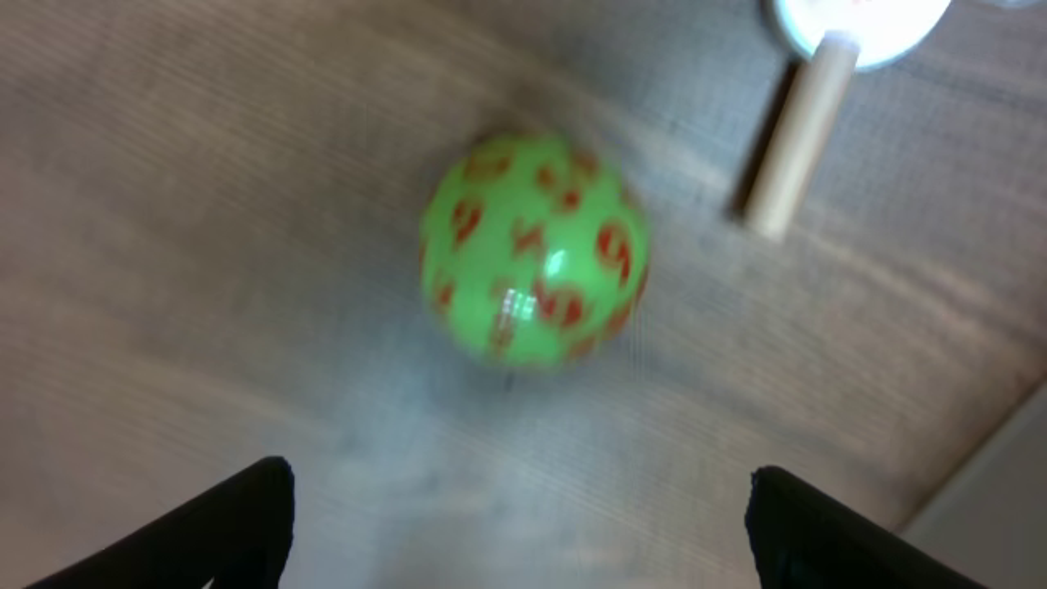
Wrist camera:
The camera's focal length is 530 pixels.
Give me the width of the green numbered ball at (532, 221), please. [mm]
Approximately 58 mm.
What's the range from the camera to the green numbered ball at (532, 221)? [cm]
12.2 cm from the camera.
